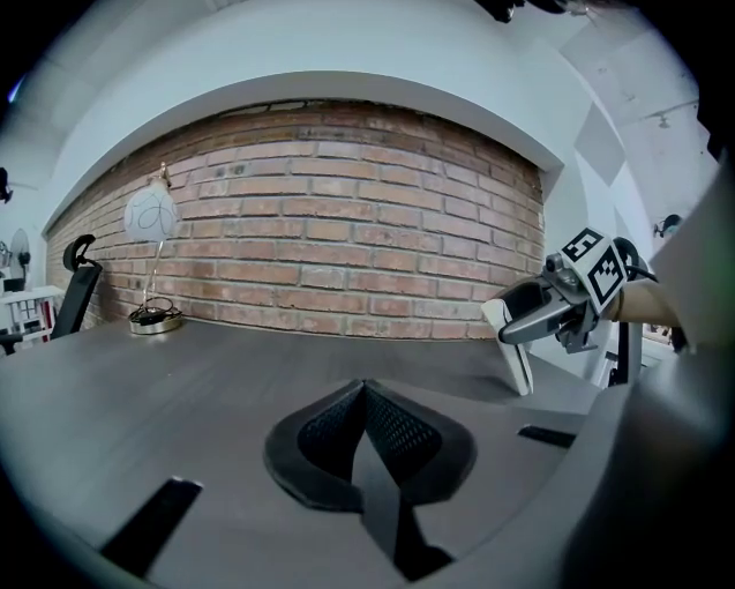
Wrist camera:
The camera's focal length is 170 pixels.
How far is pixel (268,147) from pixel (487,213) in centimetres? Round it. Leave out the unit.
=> 69
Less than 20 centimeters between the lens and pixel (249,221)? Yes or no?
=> No
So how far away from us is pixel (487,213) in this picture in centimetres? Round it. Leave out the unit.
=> 46
